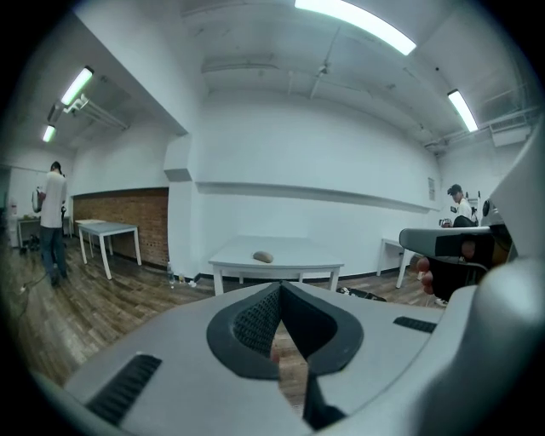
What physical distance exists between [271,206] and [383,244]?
7.229 feet

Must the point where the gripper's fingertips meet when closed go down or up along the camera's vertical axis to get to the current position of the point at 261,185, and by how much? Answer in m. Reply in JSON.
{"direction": "up", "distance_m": 0.510}

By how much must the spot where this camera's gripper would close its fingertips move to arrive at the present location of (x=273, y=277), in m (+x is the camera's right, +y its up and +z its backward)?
(-0.032, -0.902, -1.822)

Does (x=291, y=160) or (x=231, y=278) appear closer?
(x=291, y=160)

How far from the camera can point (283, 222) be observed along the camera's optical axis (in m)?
1.87

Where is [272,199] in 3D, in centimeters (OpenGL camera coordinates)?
(-3.4, 24.8, -184.5)

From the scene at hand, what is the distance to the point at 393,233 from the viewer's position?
2027 mm

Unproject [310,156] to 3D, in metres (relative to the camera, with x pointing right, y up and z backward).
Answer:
(0.499, 0.864, -1.709)

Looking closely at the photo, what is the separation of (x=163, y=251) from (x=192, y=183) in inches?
52.75

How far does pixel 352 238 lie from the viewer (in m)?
1.96

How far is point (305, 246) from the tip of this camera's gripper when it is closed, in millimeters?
1368

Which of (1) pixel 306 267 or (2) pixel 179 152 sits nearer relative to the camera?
(1) pixel 306 267

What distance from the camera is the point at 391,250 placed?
204.8 cm

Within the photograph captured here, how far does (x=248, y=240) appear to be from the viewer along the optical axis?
1.52 meters

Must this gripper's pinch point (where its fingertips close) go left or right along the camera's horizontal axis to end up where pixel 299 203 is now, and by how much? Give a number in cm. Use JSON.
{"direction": "right", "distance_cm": 34.5}

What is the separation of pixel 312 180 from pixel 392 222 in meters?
1.90

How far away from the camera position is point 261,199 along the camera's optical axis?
6.020 feet

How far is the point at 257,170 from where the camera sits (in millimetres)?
1665

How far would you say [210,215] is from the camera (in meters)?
1.80

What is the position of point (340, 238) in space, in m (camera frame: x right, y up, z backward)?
(1.047, -0.356, -1.945)

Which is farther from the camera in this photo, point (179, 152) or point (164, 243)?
point (164, 243)

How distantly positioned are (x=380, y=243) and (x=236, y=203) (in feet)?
8.65

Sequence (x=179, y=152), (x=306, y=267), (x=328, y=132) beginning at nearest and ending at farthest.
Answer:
(x=306, y=267)
(x=179, y=152)
(x=328, y=132)

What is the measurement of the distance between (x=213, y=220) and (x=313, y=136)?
1.95 meters

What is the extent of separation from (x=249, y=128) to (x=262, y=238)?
62.09 inches

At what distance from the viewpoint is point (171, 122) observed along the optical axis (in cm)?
110.2

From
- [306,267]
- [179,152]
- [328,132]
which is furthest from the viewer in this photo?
[328,132]
